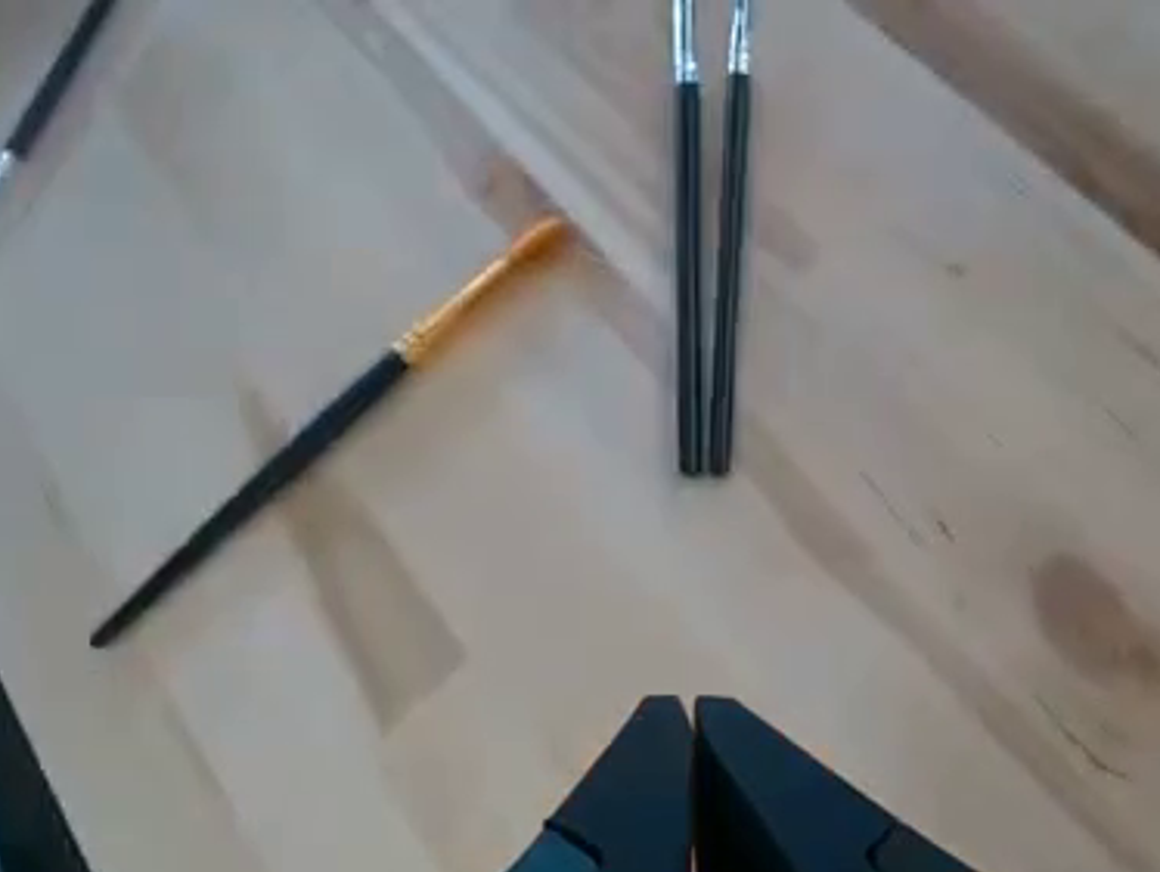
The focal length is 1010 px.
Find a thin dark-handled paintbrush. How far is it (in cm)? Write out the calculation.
Location: (348, 408)
Opposite edges: (91, 643), (557, 220)
Apparent size = √((557 − 91)² + (643 − 220)²) = 629 px
True size ≈ 18.5 cm
Depth = focal length × true size / apparent size = 1010 × 18.5 / 629 = 29.7 cm
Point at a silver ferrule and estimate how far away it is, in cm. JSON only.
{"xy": [687, 76], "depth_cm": 26.2}
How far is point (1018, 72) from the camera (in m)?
0.234
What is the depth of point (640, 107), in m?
0.269
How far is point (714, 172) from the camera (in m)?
0.258
